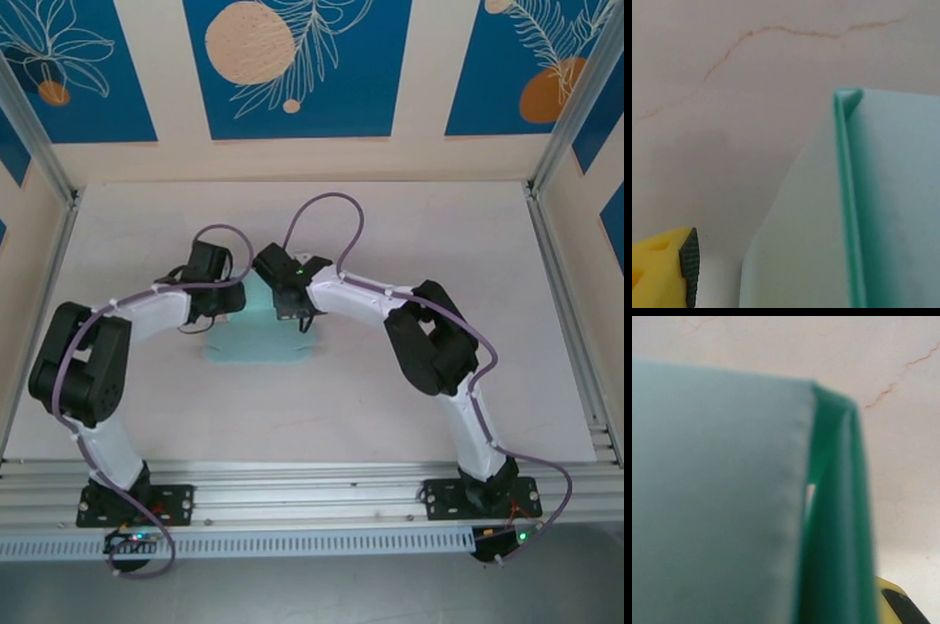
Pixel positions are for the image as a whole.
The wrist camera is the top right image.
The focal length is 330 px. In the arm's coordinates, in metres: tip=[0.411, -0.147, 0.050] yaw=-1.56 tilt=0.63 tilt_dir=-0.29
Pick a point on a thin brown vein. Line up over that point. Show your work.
Thin brown vein: pixel (813, 33)
Going straight down, the gripper lands at: (739, 226)
Offset right in the image ≈ 0.030 m
Offset up in the image ≈ 0.077 m
Image right, in the arm's axes = (cos(yaw), sin(yaw)) = (cos(-1.56), sin(-1.56)) = (0.011, -1.000)
Image up, in the arm's axes = (-sin(yaw), cos(yaw)) = (1.000, 0.011)
Move = offset right × image right + offset up × image up = 0.030 × (0.011, -1.000) + 0.077 × (1.000, 0.011) = (0.077, -0.029) m
New position = tip + move = (0.411, -0.147) + (0.077, -0.029) = (0.488, -0.176) m
Length of the move = √(0.077² + (-0.029)²) = 0.082 m
Already lined up (within 0.02 m)? 0.082 ≥ 0.02, so no
